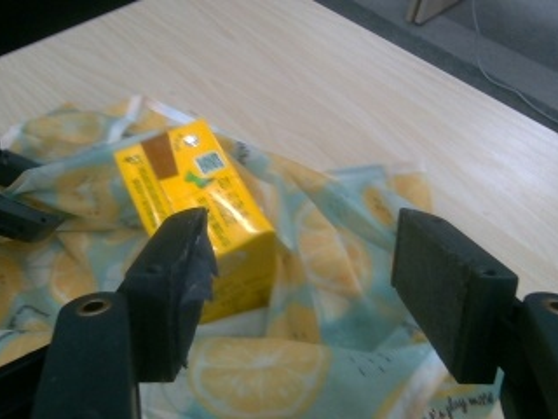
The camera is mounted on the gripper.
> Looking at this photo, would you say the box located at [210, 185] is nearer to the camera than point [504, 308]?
no
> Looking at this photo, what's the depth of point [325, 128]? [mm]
313 mm
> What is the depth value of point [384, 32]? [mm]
1453 mm
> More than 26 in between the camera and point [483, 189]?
no
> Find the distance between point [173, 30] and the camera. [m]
0.39 m
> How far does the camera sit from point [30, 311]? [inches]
8 in
